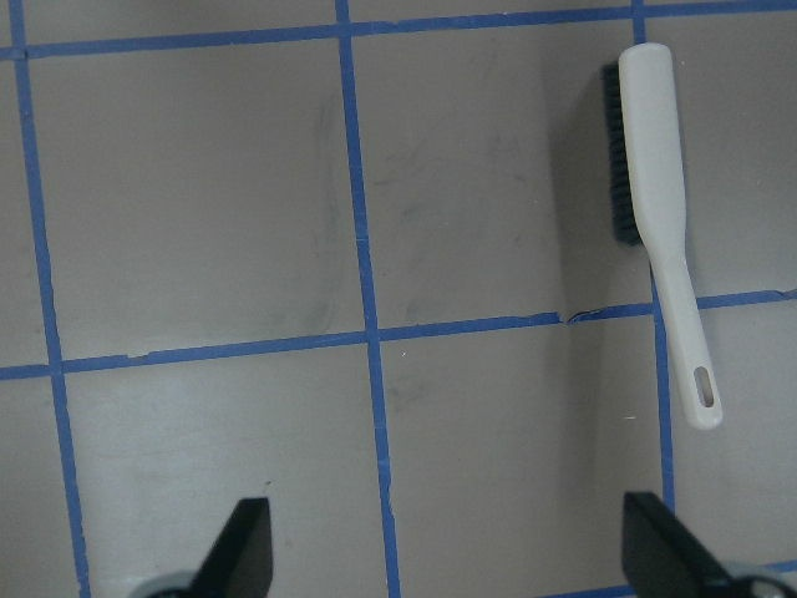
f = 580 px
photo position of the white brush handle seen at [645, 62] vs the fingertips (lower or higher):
higher
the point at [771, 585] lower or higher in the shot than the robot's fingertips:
lower
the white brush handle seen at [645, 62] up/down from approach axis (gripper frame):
21 cm up
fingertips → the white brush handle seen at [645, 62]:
38 cm
